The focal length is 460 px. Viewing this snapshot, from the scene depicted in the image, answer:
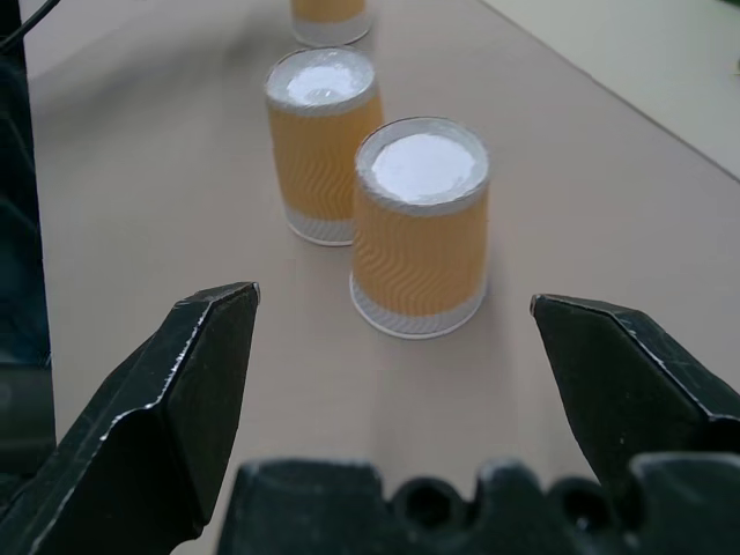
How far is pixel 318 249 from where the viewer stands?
0.273 metres

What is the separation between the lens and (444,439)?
0.669 feet

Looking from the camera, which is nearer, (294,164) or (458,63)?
(294,164)

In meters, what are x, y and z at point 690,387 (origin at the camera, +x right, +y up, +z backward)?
(0.044, -0.015, -0.061)

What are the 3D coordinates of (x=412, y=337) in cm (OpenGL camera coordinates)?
(2.4, -3.1, -23.3)

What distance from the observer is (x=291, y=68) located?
0.226m

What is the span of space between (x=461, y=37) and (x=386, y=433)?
0.357m

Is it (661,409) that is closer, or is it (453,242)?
(661,409)

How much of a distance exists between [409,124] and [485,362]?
0.118 m

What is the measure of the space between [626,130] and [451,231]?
223 mm

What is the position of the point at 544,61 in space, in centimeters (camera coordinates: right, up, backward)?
(15.0, 17.9, -37.6)

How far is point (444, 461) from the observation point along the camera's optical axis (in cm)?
19.8

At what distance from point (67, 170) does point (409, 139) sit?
27.9 cm

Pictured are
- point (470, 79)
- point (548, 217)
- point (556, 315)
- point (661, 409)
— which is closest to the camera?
point (661, 409)

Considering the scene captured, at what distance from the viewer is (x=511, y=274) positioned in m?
0.253

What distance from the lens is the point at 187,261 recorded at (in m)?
0.275

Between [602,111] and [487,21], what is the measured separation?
0.511ft

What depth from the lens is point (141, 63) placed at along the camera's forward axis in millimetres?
415

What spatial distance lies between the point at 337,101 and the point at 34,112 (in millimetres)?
320

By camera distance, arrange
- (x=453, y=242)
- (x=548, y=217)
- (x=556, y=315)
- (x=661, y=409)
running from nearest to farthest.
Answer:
1. (x=661, y=409)
2. (x=556, y=315)
3. (x=453, y=242)
4. (x=548, y=217)

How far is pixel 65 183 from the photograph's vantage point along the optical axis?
32.6cm

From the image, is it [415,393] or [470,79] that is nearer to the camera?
[415,393]

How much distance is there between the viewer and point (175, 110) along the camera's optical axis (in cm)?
36.9
